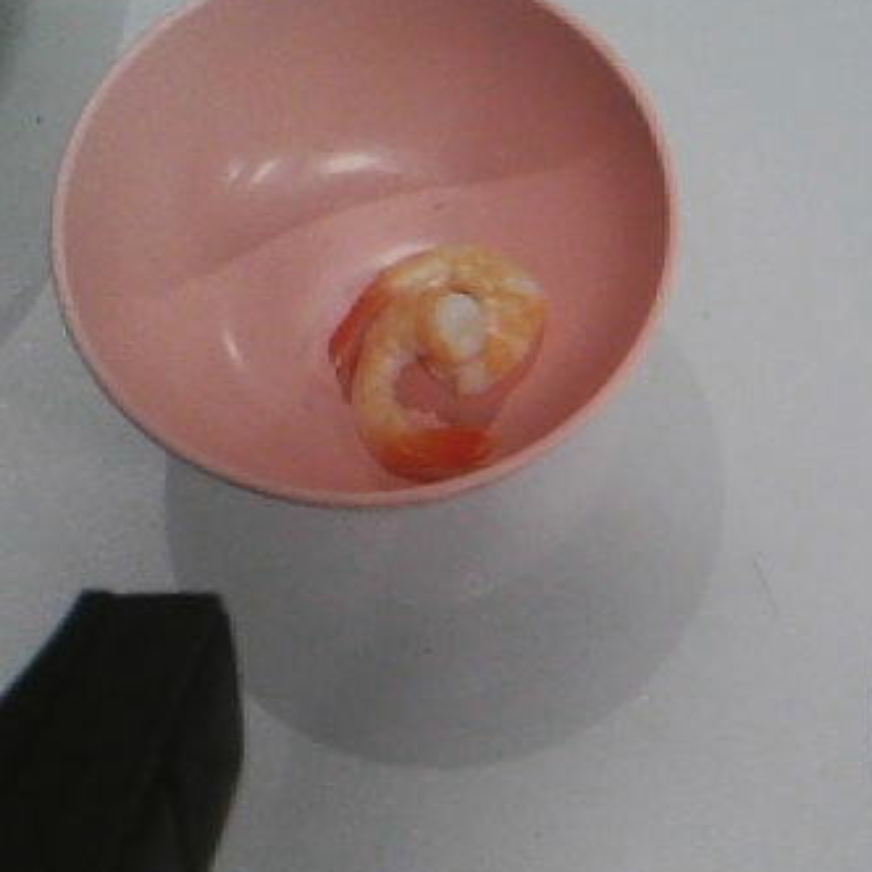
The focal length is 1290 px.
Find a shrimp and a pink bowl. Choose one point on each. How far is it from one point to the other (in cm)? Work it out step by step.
Shrimp: at (458, 311), depth ≈ 30.5 cm
Pink bowl: at (342, 114), depth ≈ 33.1 cm
Gap in the image plane ≈ 5.9 cm
Depth gap = 33.1 - 30.5 = 2.6 cm
Straight-line distance = √(gap in the image plane² + depth gap²) = √(5.9² + 2.6²) = 6.4 cm
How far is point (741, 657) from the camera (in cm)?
30.9
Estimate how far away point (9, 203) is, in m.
0.346
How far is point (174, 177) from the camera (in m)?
0.311
